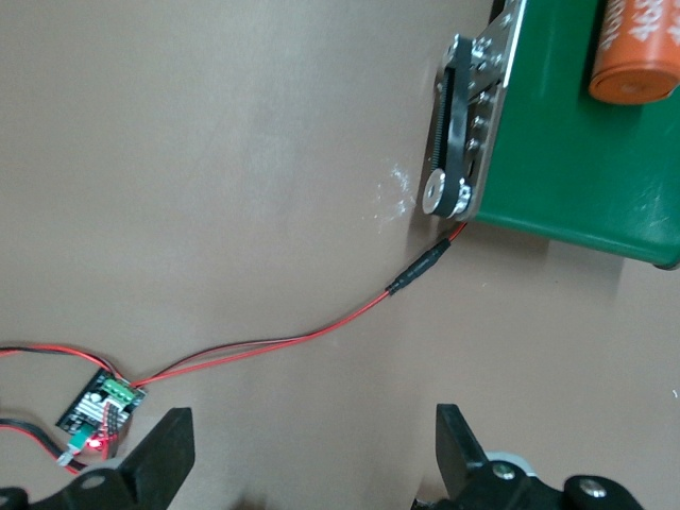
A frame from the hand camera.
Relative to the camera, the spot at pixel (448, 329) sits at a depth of 32cm.
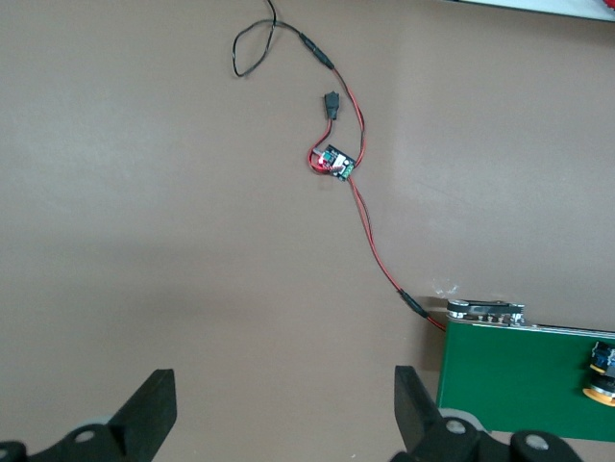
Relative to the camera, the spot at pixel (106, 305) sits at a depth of 57cm.
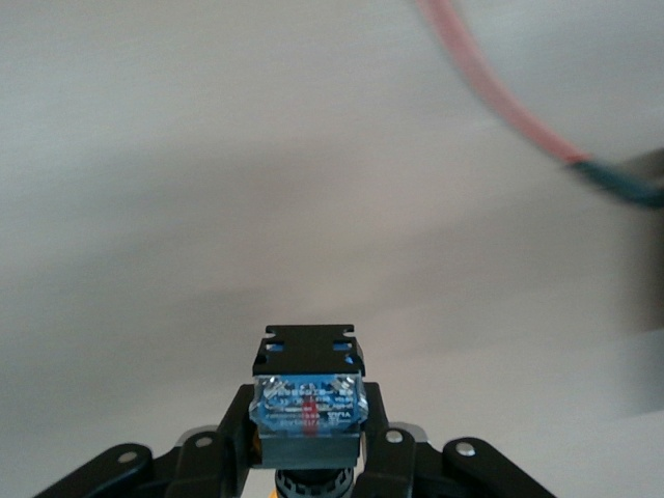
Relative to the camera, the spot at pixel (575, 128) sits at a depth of 20cm.
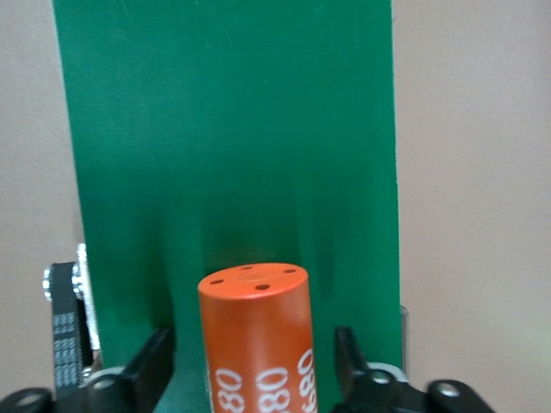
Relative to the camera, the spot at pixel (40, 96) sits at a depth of 19cm.
